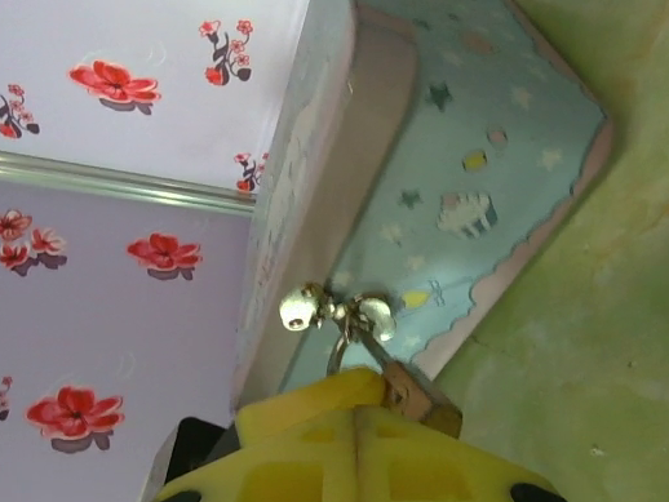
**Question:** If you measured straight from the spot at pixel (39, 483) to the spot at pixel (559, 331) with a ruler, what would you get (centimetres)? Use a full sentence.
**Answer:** As the crow flies, the spot at pixel (39, 483) to the spot at pixel (559, 331) is 71.4 centimetres.

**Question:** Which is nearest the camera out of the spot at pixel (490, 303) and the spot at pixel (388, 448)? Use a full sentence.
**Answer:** Comparing how far the spot at pixel (490, 303) and the spot at pixel (388, 448) are from the camera, the nearer is the spot at pixel (388, 448).

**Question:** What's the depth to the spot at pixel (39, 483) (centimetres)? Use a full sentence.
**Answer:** The photo places the spot at pixel (39, 483) at a depth of 64.6 centimetres.

